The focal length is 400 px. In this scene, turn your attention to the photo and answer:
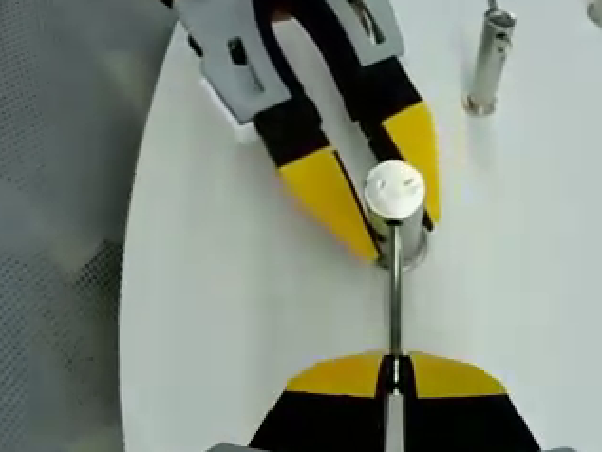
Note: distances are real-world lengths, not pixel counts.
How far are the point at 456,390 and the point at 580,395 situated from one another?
10.6cm

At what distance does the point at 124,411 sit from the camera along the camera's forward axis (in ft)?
0.605

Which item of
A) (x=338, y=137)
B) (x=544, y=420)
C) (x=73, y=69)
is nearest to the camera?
(x=544, y=420)

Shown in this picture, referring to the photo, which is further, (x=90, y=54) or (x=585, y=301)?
(x=90, y=54)

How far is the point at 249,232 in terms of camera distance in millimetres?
197

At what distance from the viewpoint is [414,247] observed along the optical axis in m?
0.159

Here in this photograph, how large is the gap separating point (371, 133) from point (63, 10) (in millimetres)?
224

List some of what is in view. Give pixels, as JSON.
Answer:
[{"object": "cotter pin", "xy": [395, 283]}]

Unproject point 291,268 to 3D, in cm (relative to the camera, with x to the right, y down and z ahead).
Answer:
(-0.5, 2.0, 18.7)

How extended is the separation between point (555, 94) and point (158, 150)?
23.1 cm

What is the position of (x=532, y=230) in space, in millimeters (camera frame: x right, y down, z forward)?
(105, 4, 163)

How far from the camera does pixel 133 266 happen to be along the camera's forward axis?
208 mm

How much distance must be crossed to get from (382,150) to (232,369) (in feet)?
0.389

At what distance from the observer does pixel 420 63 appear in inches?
8.08

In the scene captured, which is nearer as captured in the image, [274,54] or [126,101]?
[274,54]

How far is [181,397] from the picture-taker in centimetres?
18.0

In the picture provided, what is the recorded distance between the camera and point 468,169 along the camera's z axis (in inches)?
7.08

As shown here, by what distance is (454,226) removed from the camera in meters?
0.173
